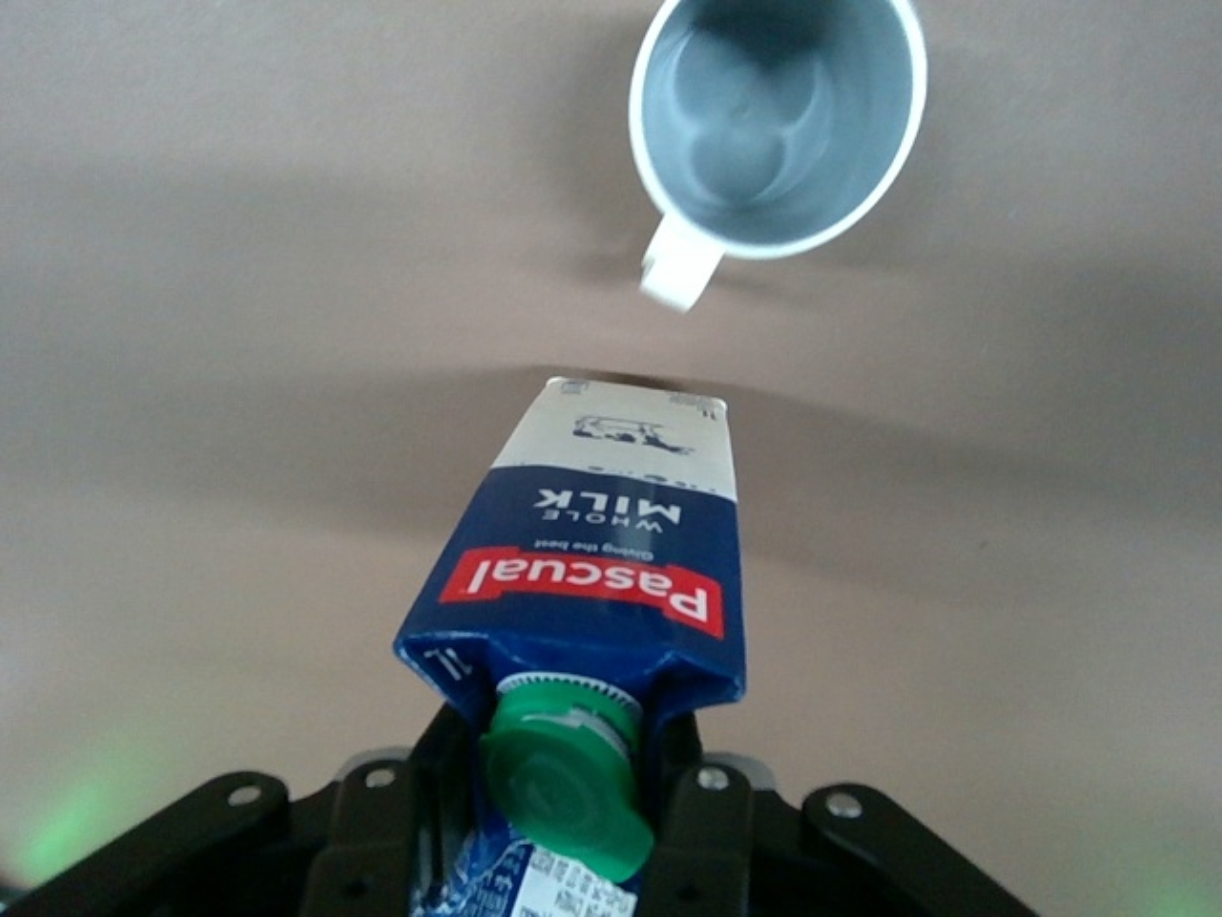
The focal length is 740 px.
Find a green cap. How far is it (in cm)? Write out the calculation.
Position in the image: (566, 767)
Edge pixels: (550, 680), (574, 860)
Size in pixels = sqrt((574 - 550)^2 + (860 - 680)^2) = 182 px
Physical size ≈ 3.3 cm
Distance from the camera = focal length * physical size / size in pixels = 740 * 3.3 / 182 = 13.4 cm
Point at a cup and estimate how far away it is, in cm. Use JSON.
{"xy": [779, 119], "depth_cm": 28.9}
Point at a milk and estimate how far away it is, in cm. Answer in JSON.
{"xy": [583, 574], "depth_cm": 15.6}
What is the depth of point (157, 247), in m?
0.33
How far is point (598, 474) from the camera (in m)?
0.20
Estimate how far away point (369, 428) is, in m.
0.36
